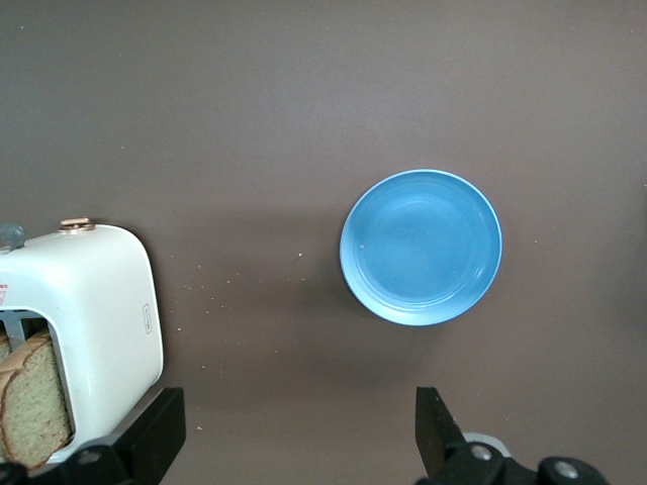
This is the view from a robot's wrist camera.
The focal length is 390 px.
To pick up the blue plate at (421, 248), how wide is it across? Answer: 7.8 inches
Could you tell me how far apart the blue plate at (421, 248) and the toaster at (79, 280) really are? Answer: 15.0 inches
